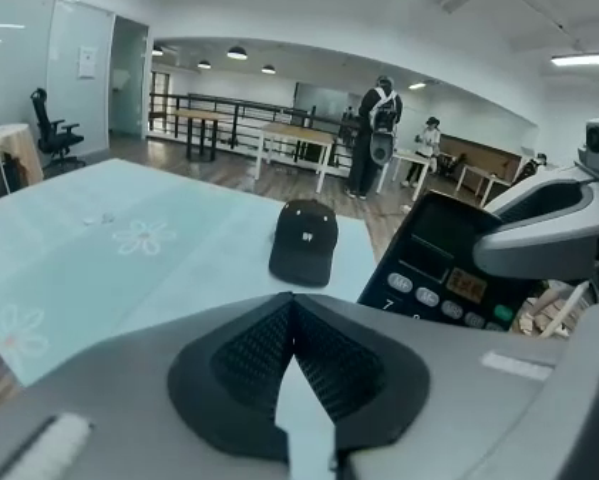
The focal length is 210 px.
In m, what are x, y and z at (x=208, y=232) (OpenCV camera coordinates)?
(-0.242, -0.013, 0.549)

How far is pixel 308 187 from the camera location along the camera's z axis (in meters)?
2.988

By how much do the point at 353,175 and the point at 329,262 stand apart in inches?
105.96

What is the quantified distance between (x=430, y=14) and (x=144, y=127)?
5789 millimetres

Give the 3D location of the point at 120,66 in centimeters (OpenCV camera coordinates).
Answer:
(-349.5, -310.3, 244.2)

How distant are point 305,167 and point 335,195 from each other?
116.9 cm

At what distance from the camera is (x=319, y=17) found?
7.304 feet

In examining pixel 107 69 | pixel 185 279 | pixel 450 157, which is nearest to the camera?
pixel 185 279

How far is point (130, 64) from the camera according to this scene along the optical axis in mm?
2493

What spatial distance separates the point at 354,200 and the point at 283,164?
1.531 metres

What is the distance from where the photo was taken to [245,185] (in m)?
2.622

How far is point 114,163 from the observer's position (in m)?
0.746

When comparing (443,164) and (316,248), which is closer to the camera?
(316,248)

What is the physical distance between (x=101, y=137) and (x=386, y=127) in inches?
175.91

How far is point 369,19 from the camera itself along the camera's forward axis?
216.0cm

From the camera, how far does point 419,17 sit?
201.0 centimetres

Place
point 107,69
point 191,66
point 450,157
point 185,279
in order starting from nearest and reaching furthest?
point 185,279, point 107,69, point 191,66, point 450,157

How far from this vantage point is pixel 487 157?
4153mm

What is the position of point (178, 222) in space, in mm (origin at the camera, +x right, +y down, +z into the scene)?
(-334, -36, 547)

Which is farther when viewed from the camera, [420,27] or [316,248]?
[420,27]

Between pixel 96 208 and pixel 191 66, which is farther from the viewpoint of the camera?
pixel 191 66

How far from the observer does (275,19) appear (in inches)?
89.69

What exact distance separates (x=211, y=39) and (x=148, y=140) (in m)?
2.379
